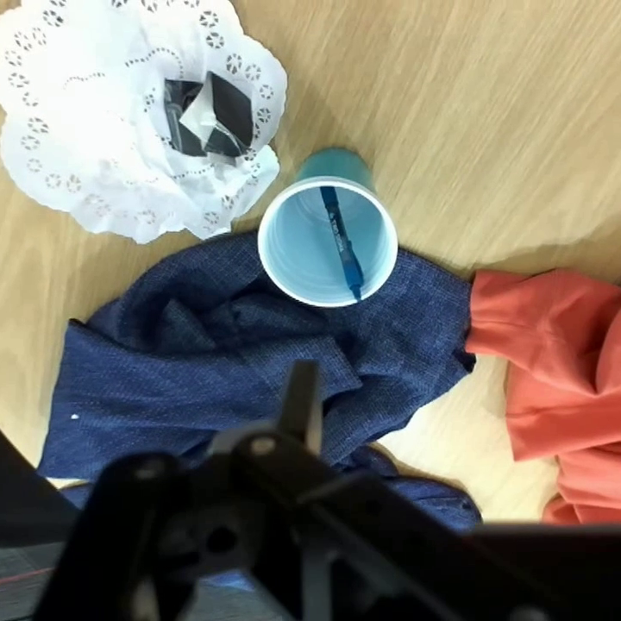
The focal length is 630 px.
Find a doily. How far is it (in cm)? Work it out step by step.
Position in the image: (71, 112)
Endpoints: (3, 122), (279, 122)
Apparent span = 279 − 3 = 276 px
Physical span ≈ 21.6 cm
Depth = focal length × physical span / apparent span = 630 × 21.6 / 276 = 49.3 cm
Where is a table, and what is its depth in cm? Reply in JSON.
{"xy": [528, 112], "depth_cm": 52.1}
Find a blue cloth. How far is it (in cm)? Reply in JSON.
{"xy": [226, 361], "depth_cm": 55.8}
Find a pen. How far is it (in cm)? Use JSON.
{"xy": [341, 236], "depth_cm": 47.7}
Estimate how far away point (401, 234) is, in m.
0.578
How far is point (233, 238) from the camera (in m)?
0.560
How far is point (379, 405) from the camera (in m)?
0.635
